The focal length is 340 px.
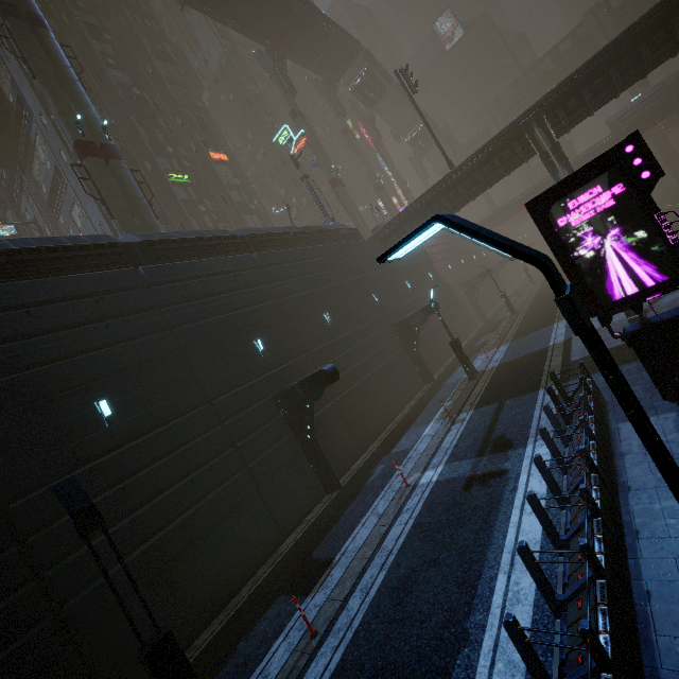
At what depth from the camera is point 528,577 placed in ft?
19.9

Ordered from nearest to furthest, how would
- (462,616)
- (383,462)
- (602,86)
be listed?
(462,616), (383,462), (602,86)

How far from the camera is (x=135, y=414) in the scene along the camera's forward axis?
1123cm

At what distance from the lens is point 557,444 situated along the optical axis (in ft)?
30.6

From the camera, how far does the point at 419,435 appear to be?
1558 centimetres

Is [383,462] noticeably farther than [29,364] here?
Yes

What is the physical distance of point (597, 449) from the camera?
7219mm

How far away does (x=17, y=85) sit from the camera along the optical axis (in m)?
24.8

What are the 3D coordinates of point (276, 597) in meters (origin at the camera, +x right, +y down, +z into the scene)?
(-1.79, 7.33, 9.63)

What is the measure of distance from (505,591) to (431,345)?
74.6 ft

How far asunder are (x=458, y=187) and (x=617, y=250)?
1888 cm

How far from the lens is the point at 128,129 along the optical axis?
94.5 ft

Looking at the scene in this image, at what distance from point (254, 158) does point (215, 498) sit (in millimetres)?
45836

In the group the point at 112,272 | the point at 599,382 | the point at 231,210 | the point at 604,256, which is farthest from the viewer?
the point at 231,210

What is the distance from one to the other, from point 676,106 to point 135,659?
66.4 metres

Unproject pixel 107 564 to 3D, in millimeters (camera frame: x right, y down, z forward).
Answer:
(-6231, 6060, 9125)

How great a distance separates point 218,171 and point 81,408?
29384 millimetres

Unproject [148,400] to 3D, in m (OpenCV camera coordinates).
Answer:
(-6.58, 2.10, 11.66)

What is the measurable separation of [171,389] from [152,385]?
65cm

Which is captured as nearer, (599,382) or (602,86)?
(599,382)

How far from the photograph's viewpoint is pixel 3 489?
28.0ft

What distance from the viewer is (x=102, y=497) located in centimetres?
965
